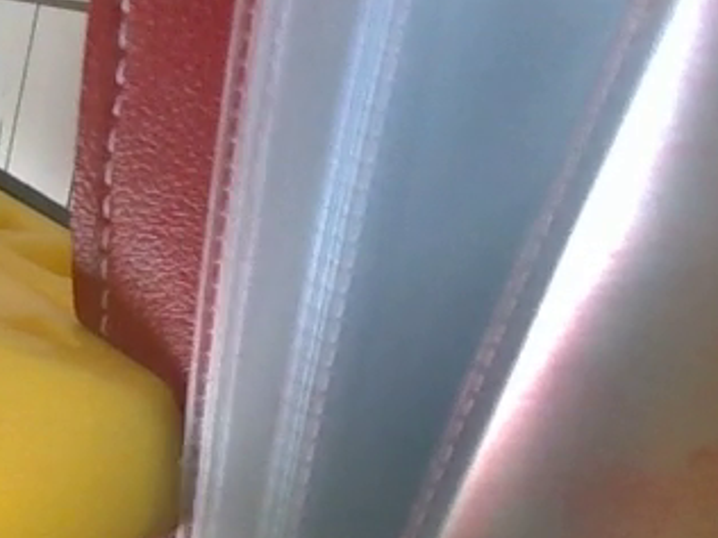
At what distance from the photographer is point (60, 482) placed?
0.262 feet

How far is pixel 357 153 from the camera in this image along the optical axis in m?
0.07

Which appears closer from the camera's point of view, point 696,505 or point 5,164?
point 696,505

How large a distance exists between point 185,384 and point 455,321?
0.084 ft

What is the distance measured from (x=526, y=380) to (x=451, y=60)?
0.03 meters

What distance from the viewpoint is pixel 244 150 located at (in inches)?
2.91

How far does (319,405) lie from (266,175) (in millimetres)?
19

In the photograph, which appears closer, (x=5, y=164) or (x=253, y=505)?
(x=253, y=505)

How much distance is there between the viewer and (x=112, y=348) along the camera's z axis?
0.09 m

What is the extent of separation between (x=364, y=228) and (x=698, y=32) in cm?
2.9

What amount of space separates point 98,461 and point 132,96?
0.03 meters

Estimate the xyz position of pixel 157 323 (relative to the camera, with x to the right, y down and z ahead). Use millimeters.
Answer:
(-18, 5, 83)

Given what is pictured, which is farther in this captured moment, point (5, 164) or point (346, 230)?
point (5, 164)

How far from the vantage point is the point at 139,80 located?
8.0 cm

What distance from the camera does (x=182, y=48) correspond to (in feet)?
0.26

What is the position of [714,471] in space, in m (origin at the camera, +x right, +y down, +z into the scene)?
(0.031, 0.017, 0.074)

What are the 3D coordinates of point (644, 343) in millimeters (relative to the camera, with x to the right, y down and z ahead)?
(23, 6, 71)

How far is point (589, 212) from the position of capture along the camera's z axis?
0.07 m

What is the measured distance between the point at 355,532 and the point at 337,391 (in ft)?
0.04

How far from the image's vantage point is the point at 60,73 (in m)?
0.38

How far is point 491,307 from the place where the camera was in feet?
0.24
